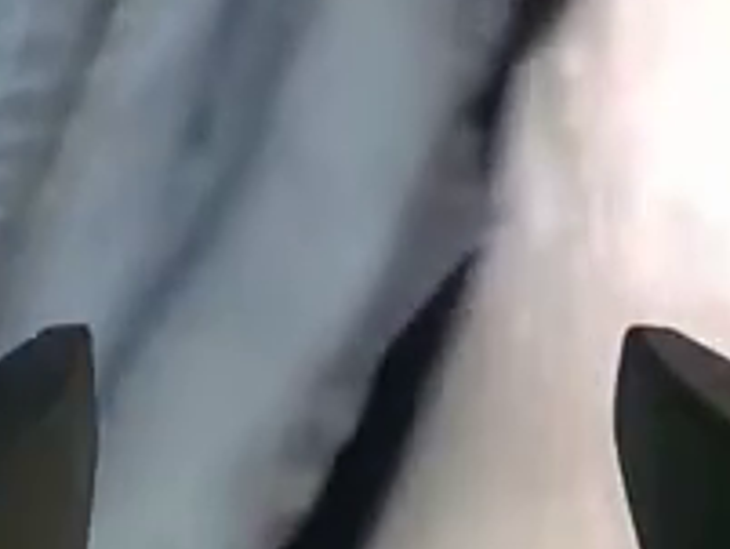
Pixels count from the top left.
**In this image, which is closer: the spot at <16, 296> or the spot at <553, 405>?**
It's the spot at <16, 296>.

**Give me the depth of the spot at <495, 452>. Roughly is fine.**
Looks like 12in.

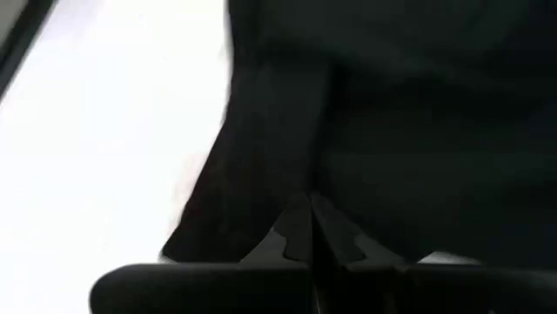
**In this image, which is closer: the spot at <352, 108> or the spot at <197, 119>?**
It's the spot at <352, 108>.

**Give me the depth of the spot at <26, 128>. Roughly is fine.**
Looks like 7in.

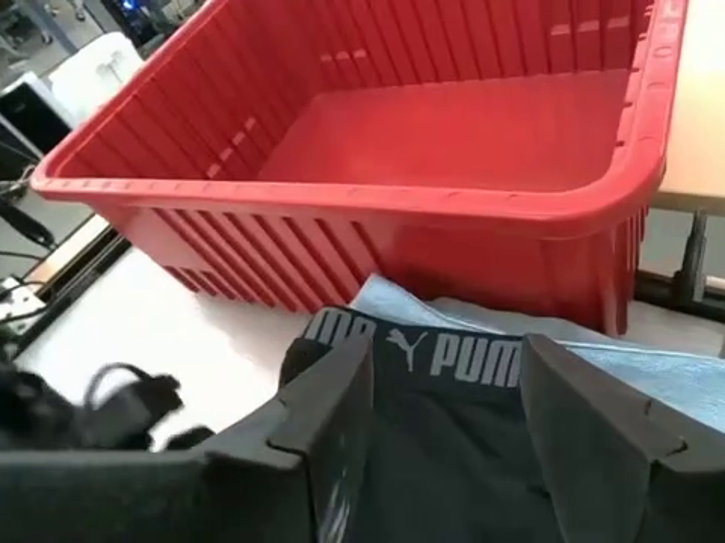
**In this image, which is closer: the spot at <512, 98> or the spot at <556, 245>?**
It's the spot at <556, 245>.

**Give me the depth of the spot at <674, 462>. Roughly is fine.**
Looks like 2in.

